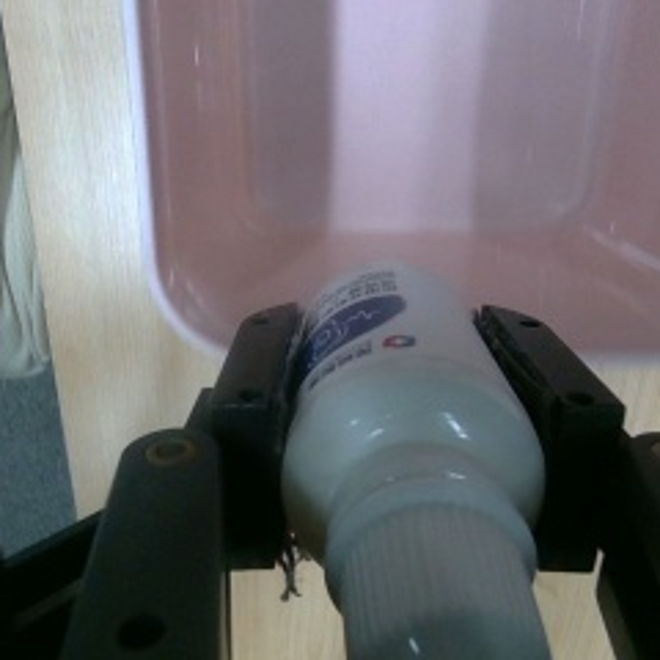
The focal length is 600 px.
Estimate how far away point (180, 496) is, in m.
0.06
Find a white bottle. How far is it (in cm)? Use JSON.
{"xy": [413, 471], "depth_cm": 6.3}
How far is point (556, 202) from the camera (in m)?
0.25
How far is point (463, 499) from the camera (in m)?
0.06
